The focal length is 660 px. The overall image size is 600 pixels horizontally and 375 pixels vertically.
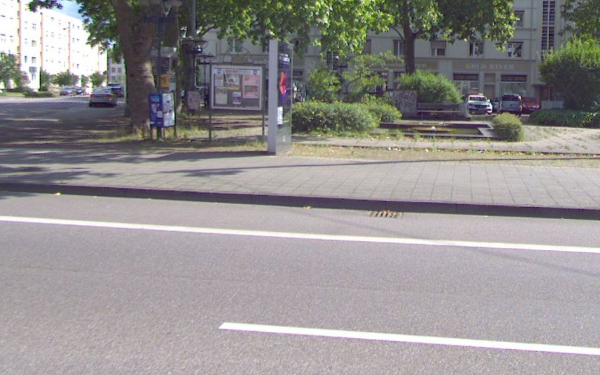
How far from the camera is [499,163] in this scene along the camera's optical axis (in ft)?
42.6

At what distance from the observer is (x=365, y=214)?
893 centimetres

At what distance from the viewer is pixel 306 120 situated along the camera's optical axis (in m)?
20.0

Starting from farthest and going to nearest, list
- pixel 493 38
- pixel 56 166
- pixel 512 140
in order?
pixel 493 38, pixel 512 140, pixel 56 166

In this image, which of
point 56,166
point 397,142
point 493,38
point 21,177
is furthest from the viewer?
point 493,38

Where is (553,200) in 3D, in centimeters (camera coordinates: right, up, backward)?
(363, -20, -922)

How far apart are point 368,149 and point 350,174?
14.9ft

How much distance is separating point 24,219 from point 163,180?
9.02 ft

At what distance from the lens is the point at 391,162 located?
13.0m

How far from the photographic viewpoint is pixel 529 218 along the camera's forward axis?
8.66 meters

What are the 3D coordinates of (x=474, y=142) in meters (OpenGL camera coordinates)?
(4.74, 1.17, -17.55)

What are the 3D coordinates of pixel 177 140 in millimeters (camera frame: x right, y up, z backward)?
(-3193, 1243, -17974)

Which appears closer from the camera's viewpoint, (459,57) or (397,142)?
(397,142)

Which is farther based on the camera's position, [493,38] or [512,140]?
[493,38]

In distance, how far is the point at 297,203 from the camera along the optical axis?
9.76m

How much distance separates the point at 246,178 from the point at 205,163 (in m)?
2.03

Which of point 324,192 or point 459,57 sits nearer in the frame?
point 324,192

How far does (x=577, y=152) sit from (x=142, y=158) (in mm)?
10284

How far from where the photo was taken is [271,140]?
14172 millimetres

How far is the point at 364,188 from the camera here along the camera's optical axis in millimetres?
10301

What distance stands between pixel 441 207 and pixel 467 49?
58000mm

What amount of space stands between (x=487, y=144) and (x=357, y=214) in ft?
30.3

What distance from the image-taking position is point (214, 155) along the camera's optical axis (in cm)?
1395
